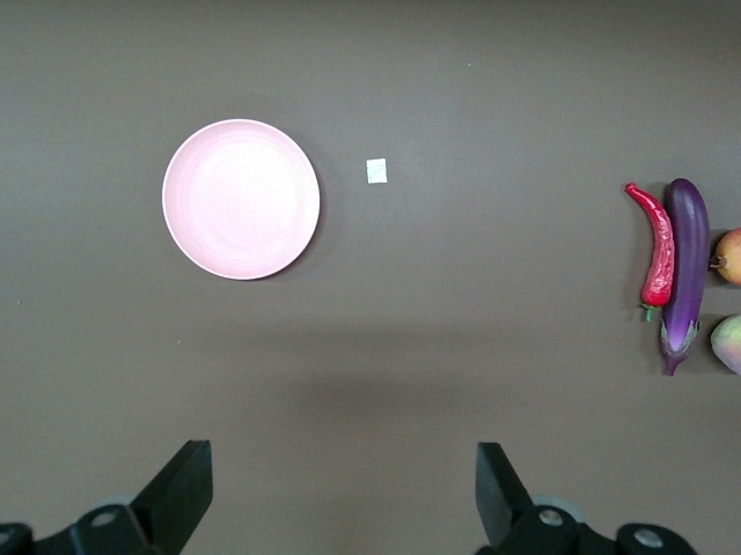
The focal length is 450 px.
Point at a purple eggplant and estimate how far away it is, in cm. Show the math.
Position in the image: (686, 205)
Edges: (682, 360), (690, 181)
Apparent size = sqrt((690 - 682)^2 + (360 - 181)^2) = 179 px
Real size ≈ 22.3 cm
Depth = focal length * real size / apparent size = 450 * 22.3 / 179 = 56.1 cm
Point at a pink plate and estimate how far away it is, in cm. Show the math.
Position in the image: (240, 190)
Edges: (184, 142), (298, 256)
Apparent size = sqrt((298 - 184)^2 + (256 - 142)^2) = 161 px
Real size ≈ 19.9 cm
Depth = focal length * real size / apparent size = 450 * 19.9 / 161 = 55.6 cm
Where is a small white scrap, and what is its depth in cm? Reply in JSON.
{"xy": [376, 167], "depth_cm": 57.2}
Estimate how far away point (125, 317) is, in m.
0.598
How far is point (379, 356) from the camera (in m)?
0.595
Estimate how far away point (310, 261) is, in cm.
58.5
